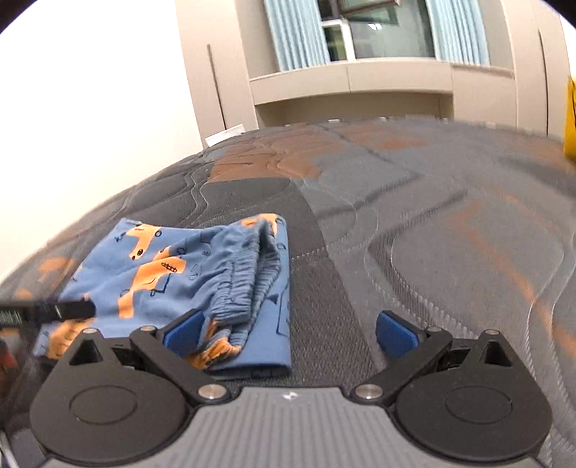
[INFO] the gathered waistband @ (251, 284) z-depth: 16.3 centimeters.
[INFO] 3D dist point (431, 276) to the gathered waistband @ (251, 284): 14.0 centimeters.
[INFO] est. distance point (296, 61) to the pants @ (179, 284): 223.0 centimeters.
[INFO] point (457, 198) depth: 30.7 centimeters.
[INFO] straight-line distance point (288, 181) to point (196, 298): 32.5 centimeters.
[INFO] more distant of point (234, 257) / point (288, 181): Point (288, 181).
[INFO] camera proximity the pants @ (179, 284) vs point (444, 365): Point (444, 365).
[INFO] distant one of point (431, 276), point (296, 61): Point (296, 61).
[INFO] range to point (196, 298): 16.9 centimeters.
